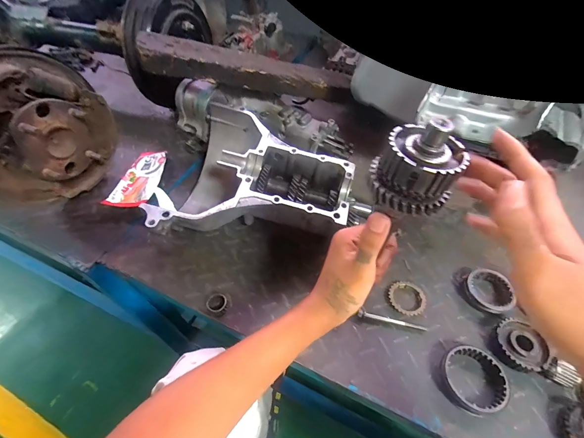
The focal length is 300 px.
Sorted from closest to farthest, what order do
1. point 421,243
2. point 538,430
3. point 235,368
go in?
point 235,368, point 538,430, point 421,243

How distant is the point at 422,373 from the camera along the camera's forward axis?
40.8 centimetres

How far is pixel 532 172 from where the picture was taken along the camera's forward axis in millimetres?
225

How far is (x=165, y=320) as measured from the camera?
922mm

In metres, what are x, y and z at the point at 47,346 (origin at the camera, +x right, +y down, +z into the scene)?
(-0.912, 0.475, 1.101)

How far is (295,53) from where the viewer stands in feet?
3.283

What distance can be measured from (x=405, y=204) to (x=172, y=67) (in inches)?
19.29

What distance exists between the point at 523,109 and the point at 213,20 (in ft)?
3.212

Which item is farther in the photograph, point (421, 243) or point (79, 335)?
point (79, 335)

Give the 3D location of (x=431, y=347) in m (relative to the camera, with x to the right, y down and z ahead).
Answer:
(0.204, 0.187, 0.431)

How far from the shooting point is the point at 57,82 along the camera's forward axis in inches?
20.11

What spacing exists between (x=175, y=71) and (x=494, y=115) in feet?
1.802

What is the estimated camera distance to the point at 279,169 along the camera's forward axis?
0.557 m

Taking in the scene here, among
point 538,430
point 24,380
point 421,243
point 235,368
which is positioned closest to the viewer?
point 235,368

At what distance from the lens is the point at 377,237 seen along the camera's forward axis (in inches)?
10.53

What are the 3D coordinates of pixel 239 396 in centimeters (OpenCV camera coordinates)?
(-5.3, 18.1, 30.2)

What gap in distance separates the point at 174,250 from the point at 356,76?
19.20 inches

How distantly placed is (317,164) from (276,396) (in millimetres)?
595

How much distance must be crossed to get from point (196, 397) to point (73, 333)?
1.111 metres

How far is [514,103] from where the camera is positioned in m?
0.461

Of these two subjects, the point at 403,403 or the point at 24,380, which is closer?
the point at 403,403

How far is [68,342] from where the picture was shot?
109.3cm

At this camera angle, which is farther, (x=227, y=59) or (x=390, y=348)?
(x=227, y=59)
